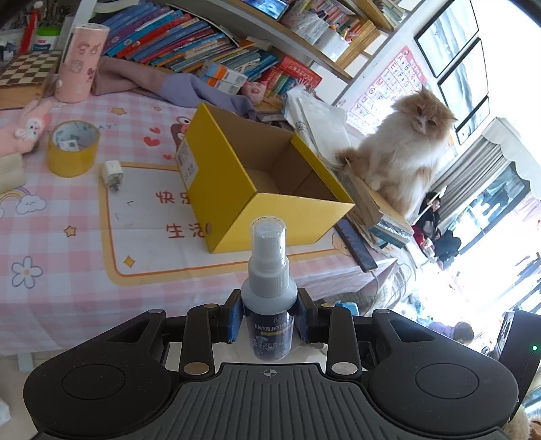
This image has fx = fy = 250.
Prompt: Which do you think is wider in real life, the white plug or the open yellow cardboard box located at <236, 206>?
Response: the open yellow cardboard box

Prompt: Imagine the robot picked up the small spray bottle and placed it at the cat. Would it have moved the object closer to the camera or farther from the camera?
Response: farther

Prompt: What horizontal direction, left or right, takes the open yellow cardboard box located at <236, 206> to the cat in this picture?
Response: right

